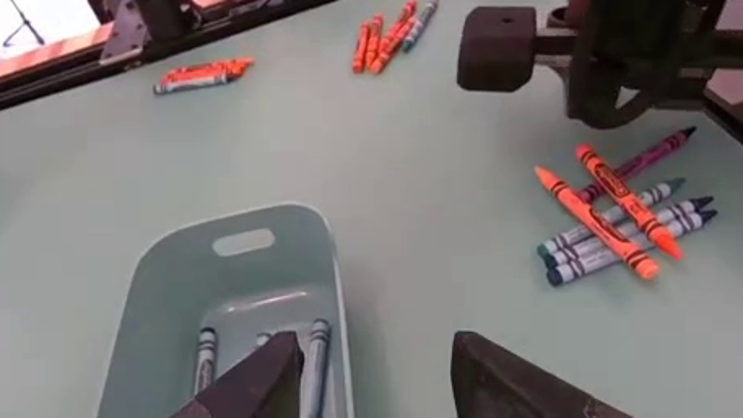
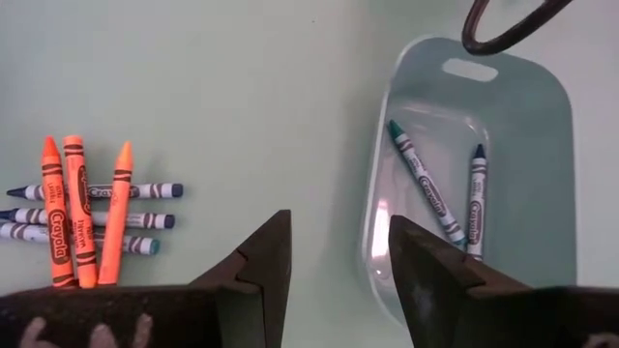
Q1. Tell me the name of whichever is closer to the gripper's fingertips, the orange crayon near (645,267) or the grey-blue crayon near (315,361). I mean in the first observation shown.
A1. the grey-blue crayon

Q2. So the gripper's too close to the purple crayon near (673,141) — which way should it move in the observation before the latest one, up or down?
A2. down

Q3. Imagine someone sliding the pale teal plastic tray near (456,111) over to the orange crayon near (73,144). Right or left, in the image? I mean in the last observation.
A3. left

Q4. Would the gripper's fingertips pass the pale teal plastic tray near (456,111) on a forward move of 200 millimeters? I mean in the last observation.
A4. yes

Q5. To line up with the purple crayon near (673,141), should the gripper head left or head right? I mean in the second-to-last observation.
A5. right

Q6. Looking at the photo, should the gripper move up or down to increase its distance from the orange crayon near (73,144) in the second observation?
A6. down

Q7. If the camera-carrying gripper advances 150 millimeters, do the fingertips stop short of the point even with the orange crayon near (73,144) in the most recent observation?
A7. no

